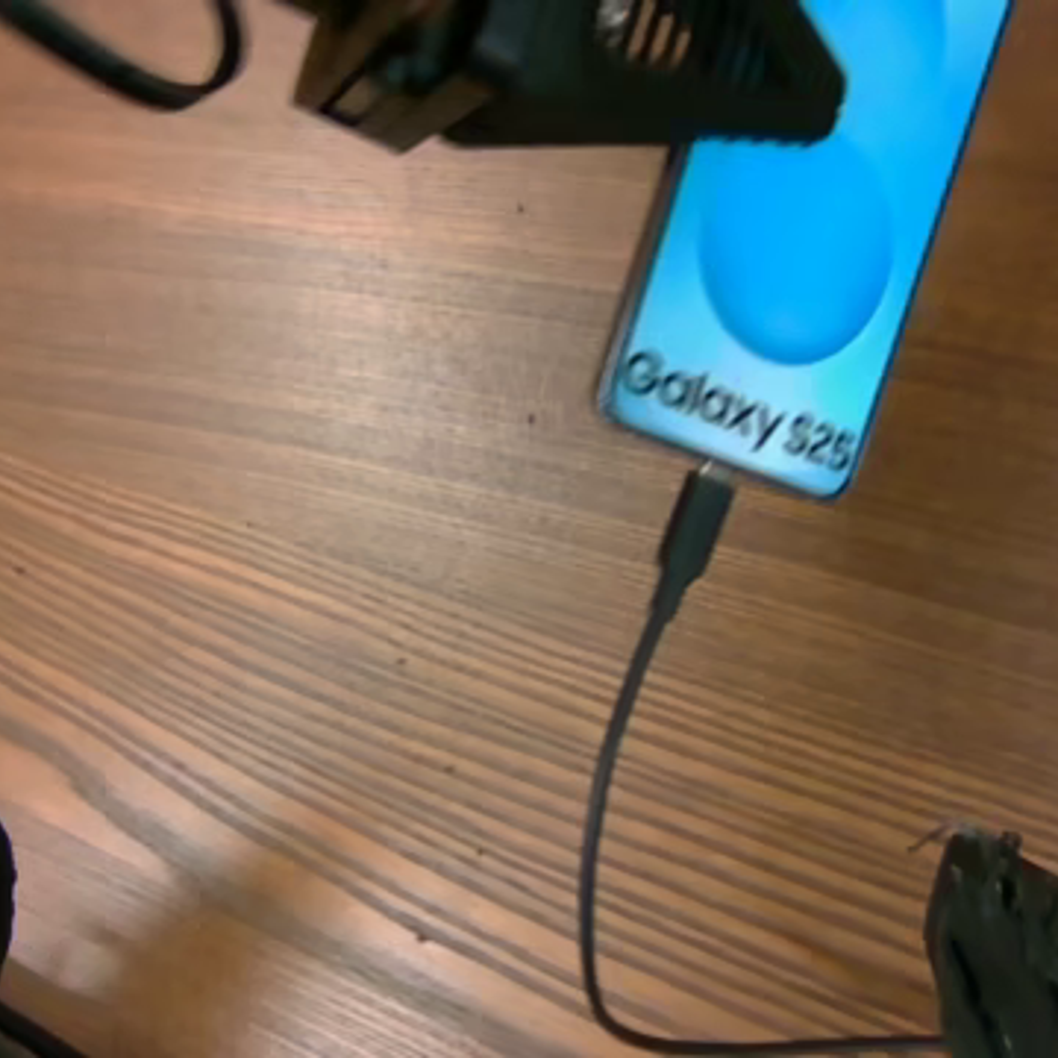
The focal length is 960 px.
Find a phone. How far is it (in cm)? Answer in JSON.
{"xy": [792, 224], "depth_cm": 21.0}
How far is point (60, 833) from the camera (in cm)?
41.2
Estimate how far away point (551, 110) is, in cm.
17.5
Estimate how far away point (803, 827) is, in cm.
29.5
